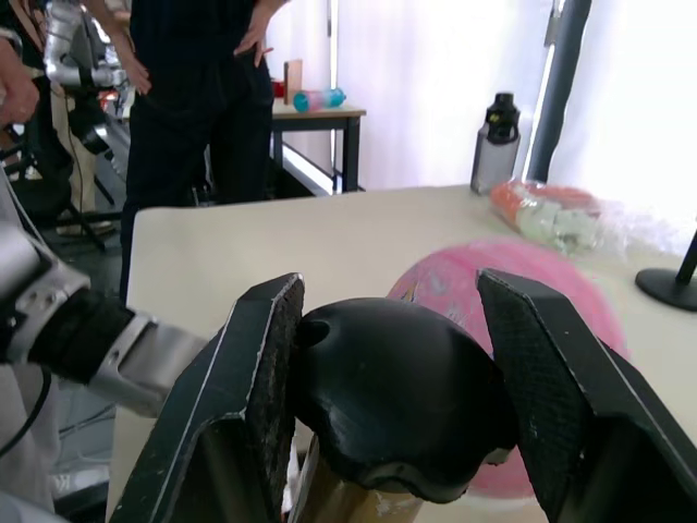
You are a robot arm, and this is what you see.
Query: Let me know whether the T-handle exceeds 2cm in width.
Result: yes
